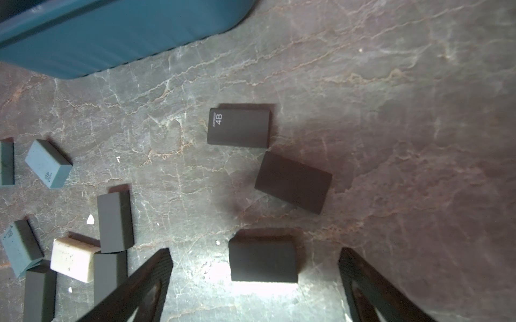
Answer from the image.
Operator: So how long's the black eraser? Give it in mm.
Robot: 45 millimetres
Operator: Range to the black eraser? Give it in mm.
Robot: 117 millimetres
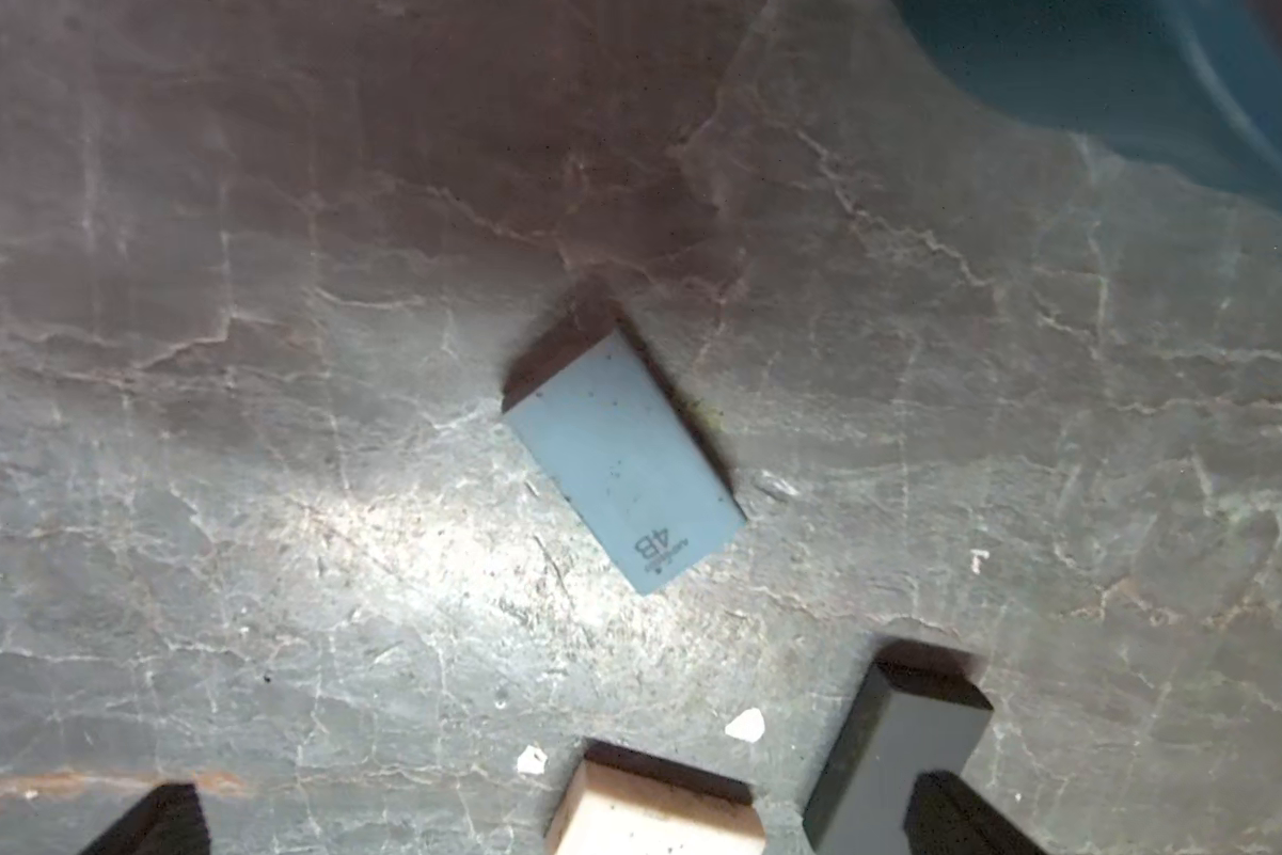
Operator: So how long's the blue-grey eraser near x=623, y=456? Give it in mm.
Robot: 43 millimetres
Operator: Range to the blue-grey eraser near x=623, y=456? Give it in mm.
Robot: 127 millimetres
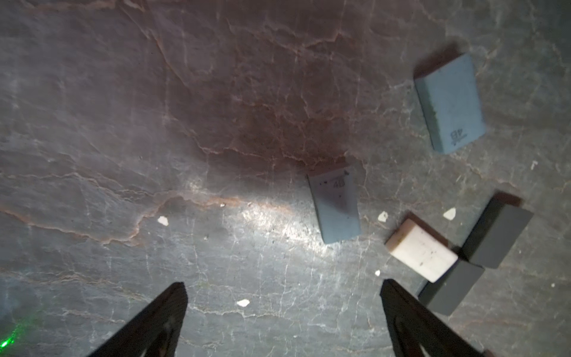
Operator: So how long's the white eraser? Give it in mm.
Robot: 47 millimetres
Operator: Range to the white eraser? Give it in mm.
Robot: 134 millimetres
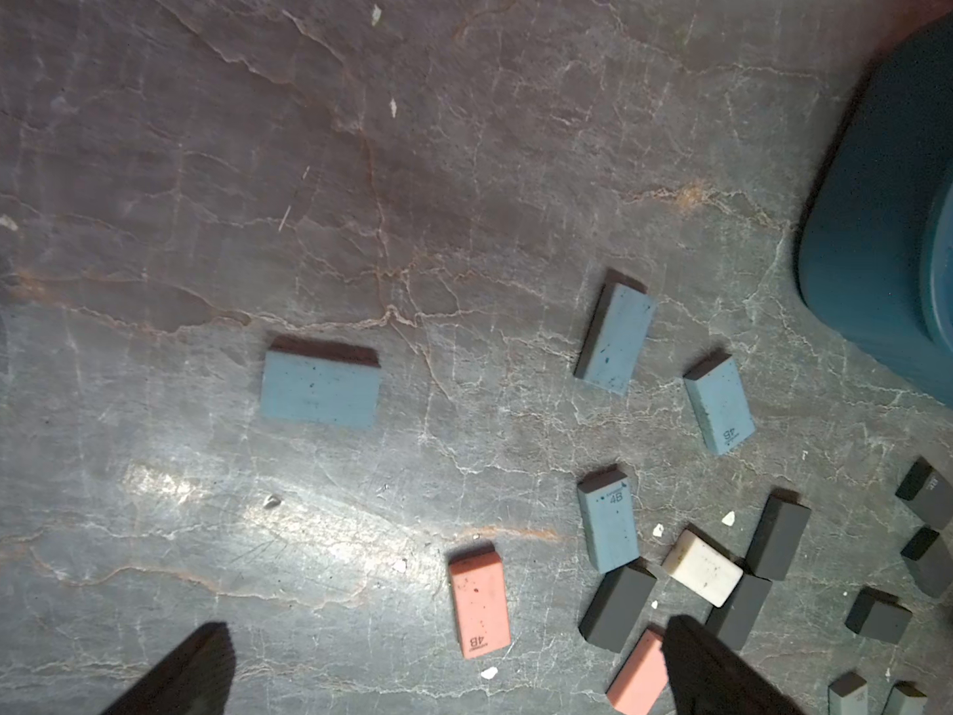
Operator: So how long's the pink eraser near x=481, y=605? Give it in mm.
Robot: 50 millimetres
Operator: Range to the blue eraser near x=320, y=388? Give it in mm.
Robot: 174 millimetres
